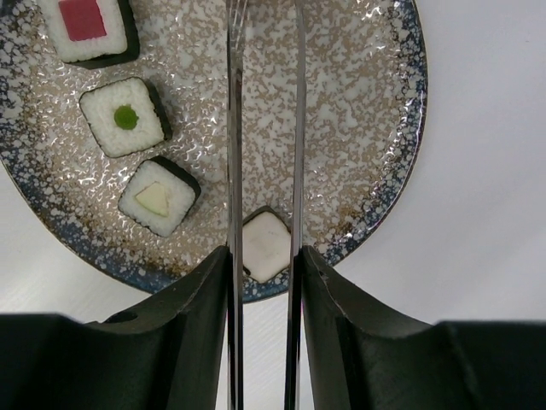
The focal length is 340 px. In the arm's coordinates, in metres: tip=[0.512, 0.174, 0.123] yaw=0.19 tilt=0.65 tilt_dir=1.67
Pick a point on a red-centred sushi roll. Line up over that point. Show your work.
Red-centred sushi roll: at (94, 34)
Spot straight below the gripper: (257, 214)
Gap right in the image ~ -0.092 m
Gap up in the image ~ 0.104 m
Image right, in the arm's axes = (cos(yaw), sin(yaw)) = (cos(0.19), sin(0.19)) = (0.982, 0.189)
Image up, in the arm's axes = (-sin(yaw), cos(yaw)) = (-0.189, 0.982)
Move = gap right * image right + gap up * image up = -0.092 * (0.982, 0.189) + 0.104 * (-0.189, 0.982) = (-0.110, 0.085) m
Target = tip + move = (0.512, 0.174) + (-0.110, 0.085) = (0.402, 0.259) m
Length of the move = sqrt((-0.110)**2 + 0.085**2) = 0.139 m
Already lined up (within 0.02 m)? 0.139 >= 0.02, so no
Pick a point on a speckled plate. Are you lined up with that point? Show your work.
Speckled plate: at (367, 61)
Spot straight below the gripper: (257, 214)
Gap right in the image ~ 0.072 m
Gap up in the image ~ 0.098 m
Image right, in the arm's axes = (cos(yaw), sin(yaw)) = (cos(0.19), sin(0.19)) = (0.982, 0.189)
Image up, in the arm's axes = (-sin(yaw), cos(yaw)) = (-0.189, 0.982)
Move = gap right * image right + gap up * image up = 0.072 * (0.982, 0.189) + 0.098 * (-0.189, 0.982) = (0.052, 0.110) m
Target = tip + move = (0.512, 0.174) + (0.052, 0.110) = (0.564, 0.284) m
Length of the move = sqrt(0.052**2 + 0.110**2) = 0.122 m
Lined up (within 0.02 m)? 0.122 >= 0.02, so no
